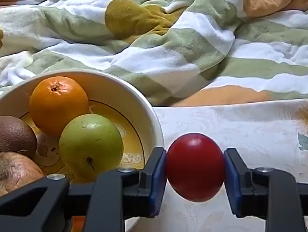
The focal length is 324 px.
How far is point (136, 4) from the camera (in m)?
0.691
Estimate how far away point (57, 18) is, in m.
0.692
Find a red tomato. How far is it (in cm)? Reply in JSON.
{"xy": [195, 167], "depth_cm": 12.3}
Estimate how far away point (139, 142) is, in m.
0.284
